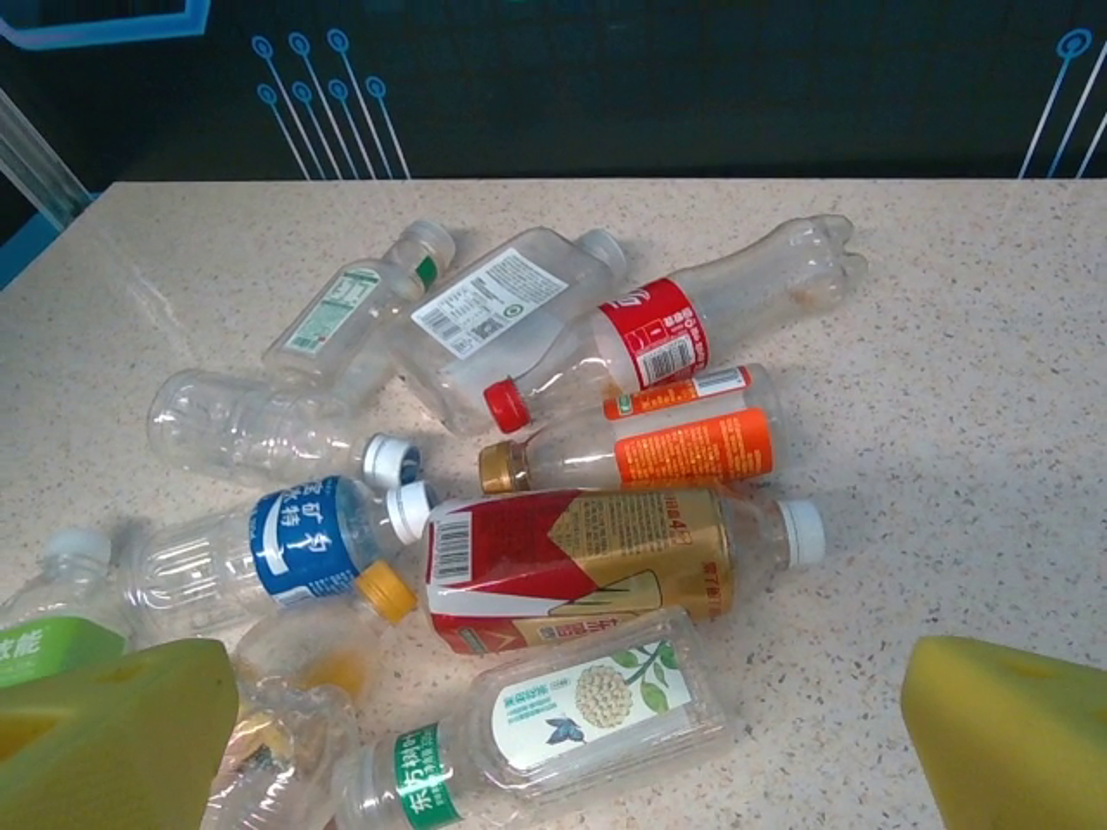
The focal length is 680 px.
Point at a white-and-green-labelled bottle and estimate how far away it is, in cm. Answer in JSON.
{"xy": [569, 708], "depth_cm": 26.2}
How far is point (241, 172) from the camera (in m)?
0.675
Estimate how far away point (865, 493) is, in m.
0.357
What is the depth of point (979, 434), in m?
0.365
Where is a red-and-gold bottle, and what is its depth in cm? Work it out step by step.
Position in the image: (590, 562)
Edge pixels: (426, 582), (823, 534)
Size in the image = √((823 − 426)² + (582 − 534)²) = 400 px
True size ≈ 17.9 cm
Depth = focal length × true size / size in the image = 680 × 17.9 / 400 = 30.4 cm
